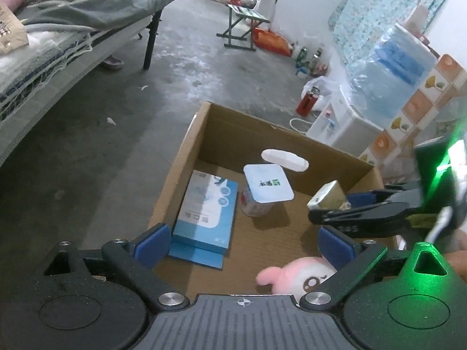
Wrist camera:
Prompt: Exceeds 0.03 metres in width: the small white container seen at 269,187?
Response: Yes.

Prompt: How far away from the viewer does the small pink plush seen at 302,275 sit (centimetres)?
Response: 24.2 centimetres.

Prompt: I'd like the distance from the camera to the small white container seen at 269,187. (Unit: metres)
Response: 0.319 metres.

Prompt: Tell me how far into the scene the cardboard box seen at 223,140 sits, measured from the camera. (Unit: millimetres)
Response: 339 millimetres.

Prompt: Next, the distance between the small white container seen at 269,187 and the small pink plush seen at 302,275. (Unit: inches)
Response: 4.8 inches.

